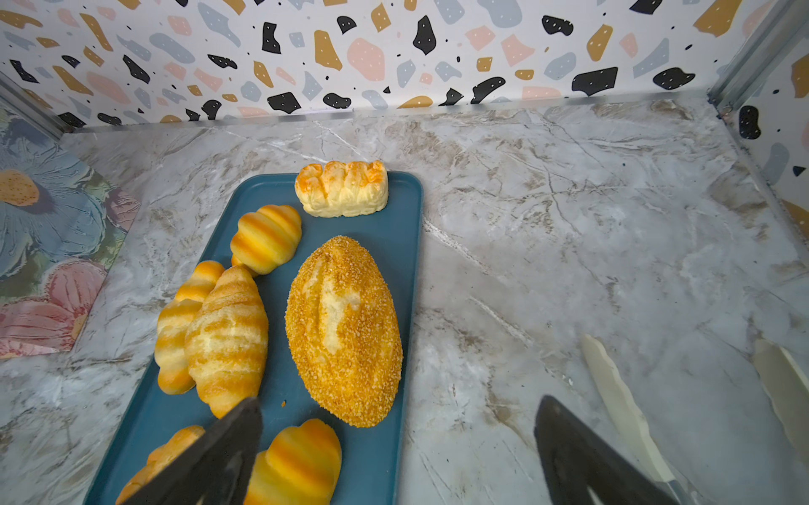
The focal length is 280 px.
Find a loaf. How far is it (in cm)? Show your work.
Location: (343, 331)
Endpoints: (290, 346), (397, 321)
Size in the image = √((397 - 290)² + (346 - 321)²) = 110 px
True size ≈ 9.3 cm
Depth = focal length · true size / size in the image = 280 · 9.3 / 110 = 23.7 cm
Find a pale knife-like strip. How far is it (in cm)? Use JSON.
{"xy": [622, 392], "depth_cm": 20.1}
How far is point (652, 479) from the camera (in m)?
0.199
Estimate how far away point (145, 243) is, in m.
0.396
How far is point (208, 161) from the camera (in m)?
0.462
